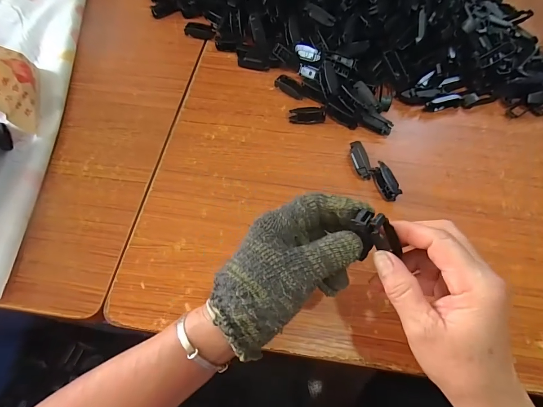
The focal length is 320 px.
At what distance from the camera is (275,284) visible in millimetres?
229

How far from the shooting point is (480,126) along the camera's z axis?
1.437ft

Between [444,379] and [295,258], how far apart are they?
0.126m

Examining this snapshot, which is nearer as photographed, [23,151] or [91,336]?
[23,151]

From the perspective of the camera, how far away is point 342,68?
0.442 m

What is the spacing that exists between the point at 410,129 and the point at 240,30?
300mm

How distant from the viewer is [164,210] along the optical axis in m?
0.368

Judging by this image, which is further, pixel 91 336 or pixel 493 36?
pixel 91 336

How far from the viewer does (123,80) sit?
46.5 centimetres

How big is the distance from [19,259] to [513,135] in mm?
617

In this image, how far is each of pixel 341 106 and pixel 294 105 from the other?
0.067 metres

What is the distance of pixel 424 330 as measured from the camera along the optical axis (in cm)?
21.3

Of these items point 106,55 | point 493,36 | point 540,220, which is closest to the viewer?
point 540,220

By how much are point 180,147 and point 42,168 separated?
16.5cm

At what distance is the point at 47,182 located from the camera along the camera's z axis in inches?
15.05

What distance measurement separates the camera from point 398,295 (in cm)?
22.6

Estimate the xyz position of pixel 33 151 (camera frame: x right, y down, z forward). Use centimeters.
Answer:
(-29.4, -6.5, 39.3)

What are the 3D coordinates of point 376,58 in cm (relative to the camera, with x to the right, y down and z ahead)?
(15.1, -20.8, 45.7)

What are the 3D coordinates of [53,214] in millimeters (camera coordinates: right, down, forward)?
(-250, 13, 365)

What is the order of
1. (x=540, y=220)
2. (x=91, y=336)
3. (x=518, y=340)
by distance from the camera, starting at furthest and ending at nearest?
(x=91, y=336), (x=540, y=220), (x=518, y=340)

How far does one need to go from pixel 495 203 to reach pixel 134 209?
16.59 inches

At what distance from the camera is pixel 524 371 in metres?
0.292

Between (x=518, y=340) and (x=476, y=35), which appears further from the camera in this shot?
(x=476, y=35)
